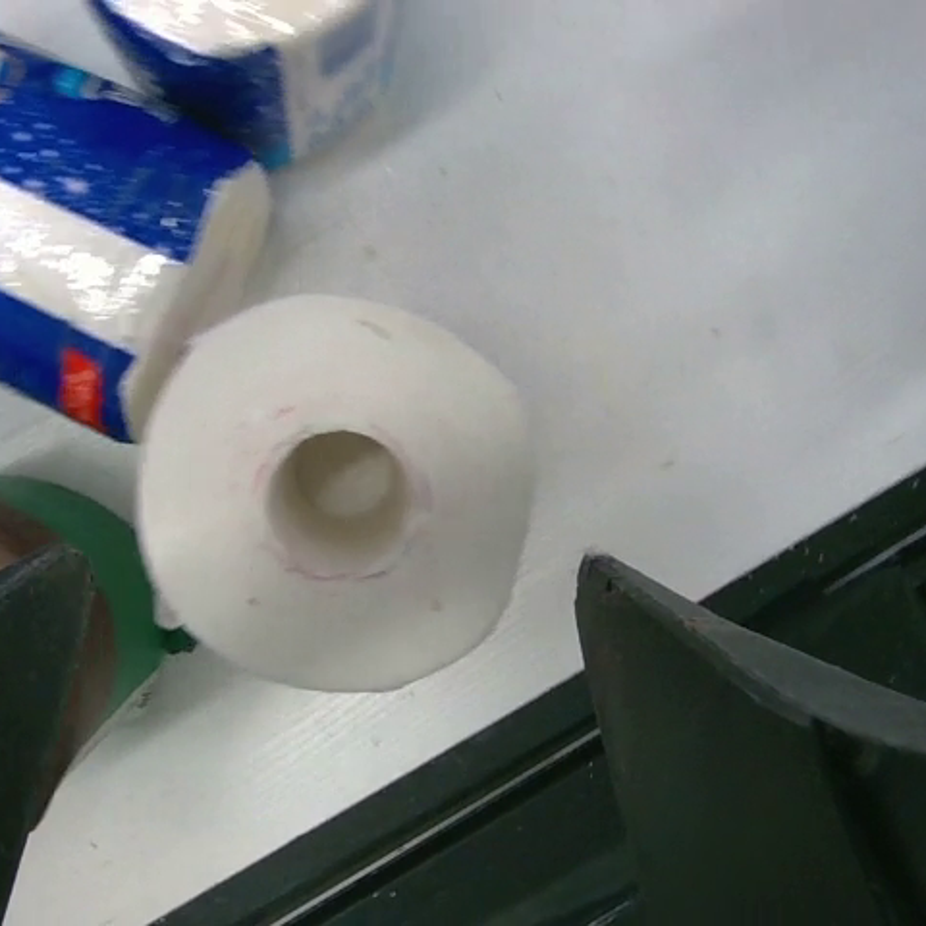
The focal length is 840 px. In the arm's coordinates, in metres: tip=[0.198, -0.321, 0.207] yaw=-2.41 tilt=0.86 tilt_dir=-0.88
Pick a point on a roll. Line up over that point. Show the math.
Roll: pixel (334, 467)
Spot straight below the gripper: (326, 526)
Offset right in the picture ~ 0.002 m
Offset up in the picture ~ 0.016 m
Picture right, in the arm's axes = (cos(yaw), sin(yaw)) = (cos(-2.41), sin(-2.41)) = (-0.744, -0.668)
Picture up, in the arm's axes = (-sin(yaw), cos(yaw)) = (0.668, -0.744)
Move = offset right * picture right + offset up * picture up = 0.002 * (-0.744, -0.668) + 0.016 * (0.668, -0.744) = (0.009, -0.013) m
New position = tip + move = (0.198, -0.321) + (0.009, -0.013) = (0.207, -0.334) m
Length of the move = sqrt(0.009**2 + (-0.013)**2) = 0.016 m
Lined up already (within 0.02 m)? 0.016 < 0.02, so yes
